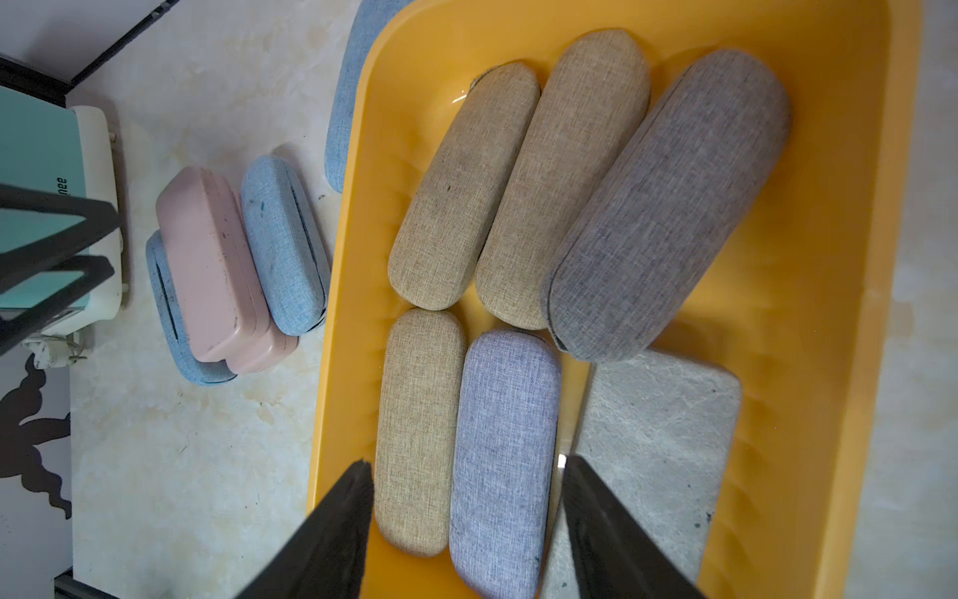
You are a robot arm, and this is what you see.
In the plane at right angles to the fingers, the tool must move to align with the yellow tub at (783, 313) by 15.2 cm right and 0.6 cm up.
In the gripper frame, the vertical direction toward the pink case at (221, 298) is down.
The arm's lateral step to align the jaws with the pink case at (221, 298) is 21.3 cm left.
